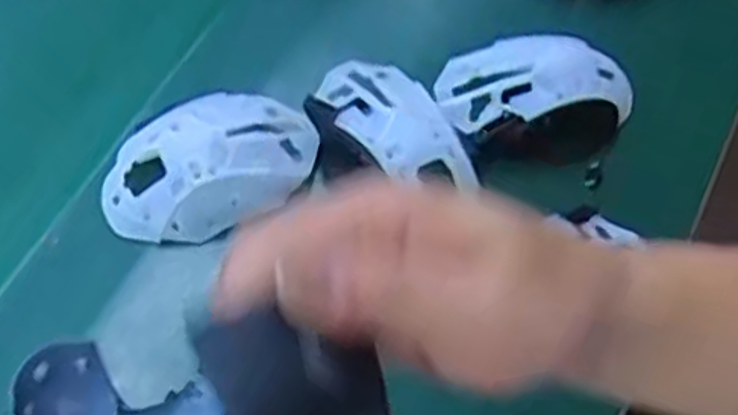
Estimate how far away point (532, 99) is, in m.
0.463
